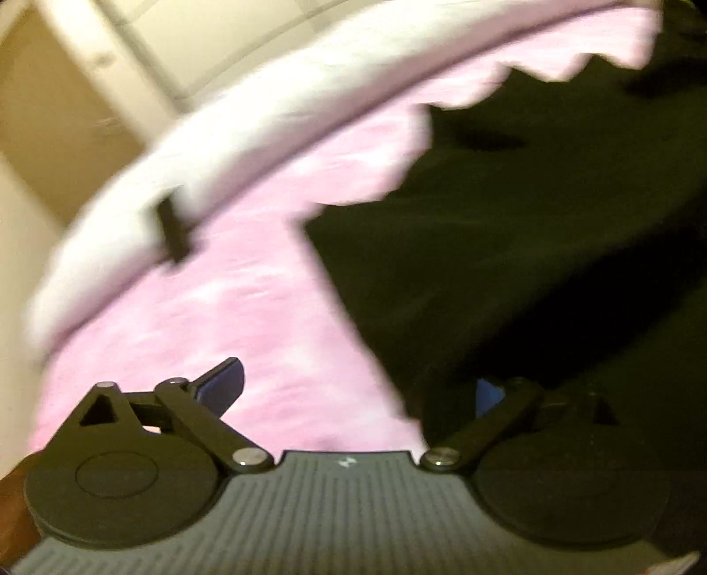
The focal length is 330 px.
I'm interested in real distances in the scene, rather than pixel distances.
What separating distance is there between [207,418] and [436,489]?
0.06 metres

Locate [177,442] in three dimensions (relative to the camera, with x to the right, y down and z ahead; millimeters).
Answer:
(-40, 35, 62)

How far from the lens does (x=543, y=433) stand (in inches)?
2.51

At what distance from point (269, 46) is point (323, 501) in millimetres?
1833

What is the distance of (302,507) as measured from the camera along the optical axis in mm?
49

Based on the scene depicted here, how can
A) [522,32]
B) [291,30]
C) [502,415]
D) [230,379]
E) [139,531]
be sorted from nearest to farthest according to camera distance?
[139,531], [502,415], [230,379], [522,32], [291,30]

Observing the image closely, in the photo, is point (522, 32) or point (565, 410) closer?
point (565, 410)

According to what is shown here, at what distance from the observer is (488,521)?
43 millimetres

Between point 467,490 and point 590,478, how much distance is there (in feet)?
0.09

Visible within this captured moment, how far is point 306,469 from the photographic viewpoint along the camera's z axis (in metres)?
0.06

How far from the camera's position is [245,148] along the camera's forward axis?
51.9 cm

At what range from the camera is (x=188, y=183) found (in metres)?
0.52

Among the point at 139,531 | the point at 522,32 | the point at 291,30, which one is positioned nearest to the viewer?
the point at 139,531

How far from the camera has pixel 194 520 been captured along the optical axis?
0.04 metres

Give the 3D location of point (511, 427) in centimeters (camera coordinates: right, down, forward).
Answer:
(4.1, 3.5, 7.3)

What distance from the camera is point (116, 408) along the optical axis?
7.2 cm

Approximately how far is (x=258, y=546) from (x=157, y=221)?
0.61 m

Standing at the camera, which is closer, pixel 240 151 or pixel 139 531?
pixel 139 531

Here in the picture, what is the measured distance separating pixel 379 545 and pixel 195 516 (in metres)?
0.03

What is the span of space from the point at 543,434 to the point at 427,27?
26.41 inches

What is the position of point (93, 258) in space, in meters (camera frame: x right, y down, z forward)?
(-0.521, -0.066, 0.514)

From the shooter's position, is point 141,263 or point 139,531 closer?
point 139,531

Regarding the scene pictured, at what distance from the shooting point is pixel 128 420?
6.8 cm
